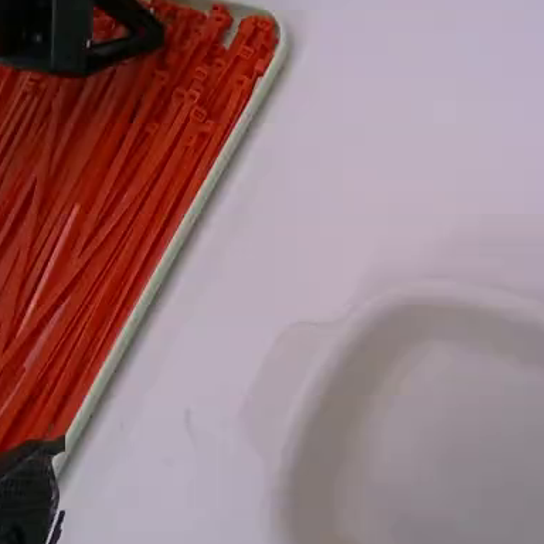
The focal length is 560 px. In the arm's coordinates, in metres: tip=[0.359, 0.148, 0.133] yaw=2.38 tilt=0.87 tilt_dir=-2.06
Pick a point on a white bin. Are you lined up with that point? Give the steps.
White bin: at (462, 306)
Going straight down, the gripper lands at: (446, 477)
Gap right in the image ≈ 0.016 m
Gap up in the image ≈ 0.067 m
Image right, in the arm's axes = (cos(yaw), sin(yaw)) = (cos(2.38), sin(2.38)) = (-0.724, 0.690)
Image up, in the arm's axes = (-sin(yaw), cos(yaw)) = (-0.690, -0.724)
Move = gap right · image right + gap up · image up = 0.016 · (-0.724, 0.690) + 0.067 · (-0.690, -0.724) = (-0.058, -0.037) m
New position = tip + move = (0.359, 0.148) + (-0.058, -0.037) = (0.301, 0.111) m
Distance to move = √((-0.058)² + (-0.037)²) = 0.069 m
Lined up (within 0.02 m)? 0.069 ≥ 0.02, so no
